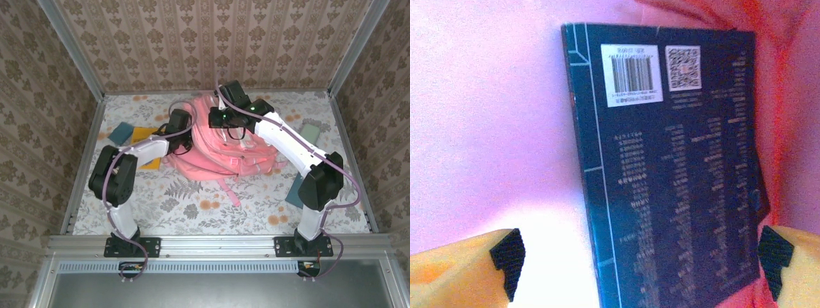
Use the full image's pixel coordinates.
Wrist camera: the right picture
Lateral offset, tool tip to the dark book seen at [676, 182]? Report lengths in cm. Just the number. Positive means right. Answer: +2.2
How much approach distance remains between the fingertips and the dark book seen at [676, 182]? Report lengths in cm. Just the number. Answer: 7.0
